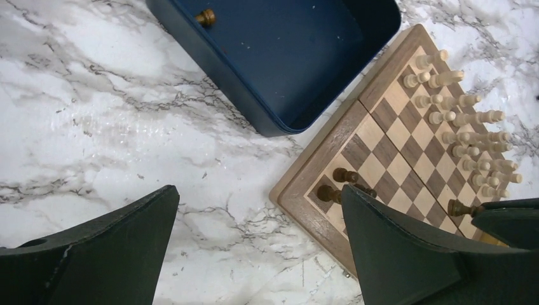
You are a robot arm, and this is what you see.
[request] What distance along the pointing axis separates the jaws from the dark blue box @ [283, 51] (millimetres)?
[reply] 191 mm more.
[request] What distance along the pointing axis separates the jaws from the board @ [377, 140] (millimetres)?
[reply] 133 mm more.
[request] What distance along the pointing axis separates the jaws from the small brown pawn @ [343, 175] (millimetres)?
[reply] 83 mm more.
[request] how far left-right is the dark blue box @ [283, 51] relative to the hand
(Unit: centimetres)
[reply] 2.1 cm to the right or so.
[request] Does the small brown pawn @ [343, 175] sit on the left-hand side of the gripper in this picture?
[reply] no
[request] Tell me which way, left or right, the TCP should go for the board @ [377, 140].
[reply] Pretty sure it's right.
